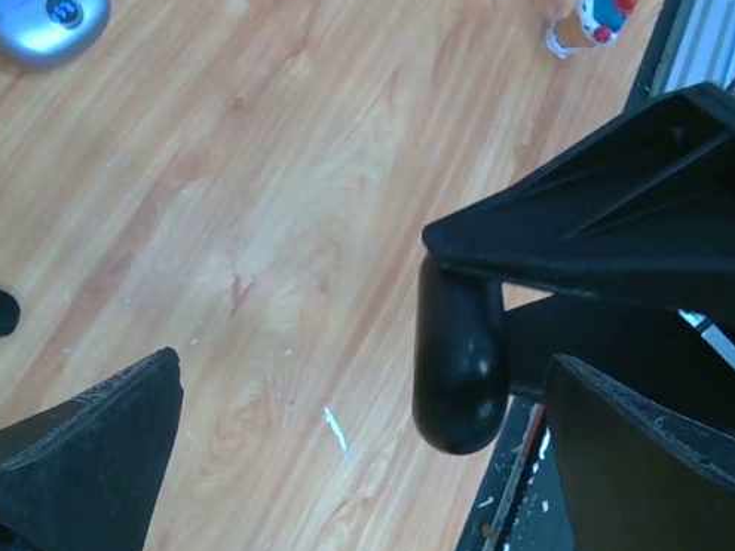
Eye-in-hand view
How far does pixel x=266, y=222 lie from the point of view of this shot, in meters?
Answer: ~0.376 m
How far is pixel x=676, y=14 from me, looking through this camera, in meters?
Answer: ~0.623 m
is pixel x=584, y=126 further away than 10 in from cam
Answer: Yep
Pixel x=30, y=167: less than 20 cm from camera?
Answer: Nope
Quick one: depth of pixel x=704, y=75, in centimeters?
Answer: ~61.7 cm
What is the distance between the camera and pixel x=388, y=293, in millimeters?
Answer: ~408 mm
